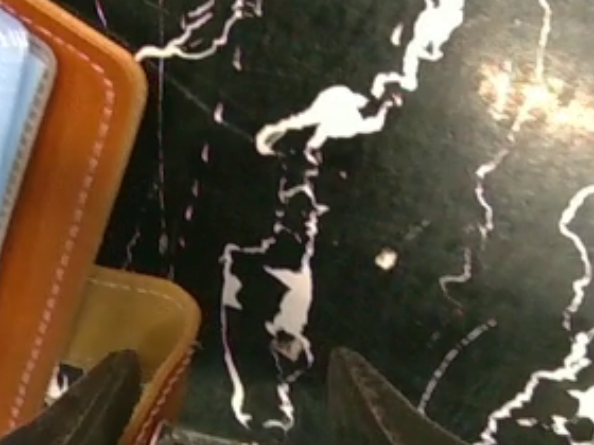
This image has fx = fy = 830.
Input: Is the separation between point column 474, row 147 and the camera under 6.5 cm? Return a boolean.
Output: false
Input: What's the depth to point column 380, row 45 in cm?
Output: Roughly 14.2 cm.
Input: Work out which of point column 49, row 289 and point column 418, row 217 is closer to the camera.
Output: Point column 49, row 289 sits closer.
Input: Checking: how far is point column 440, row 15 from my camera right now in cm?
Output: Its depth is about 14.0 cm.
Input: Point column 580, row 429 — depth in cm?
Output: Roughly 17.4 cm from the viewpoint.
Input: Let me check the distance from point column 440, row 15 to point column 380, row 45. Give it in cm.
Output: roughly 1.1 cm
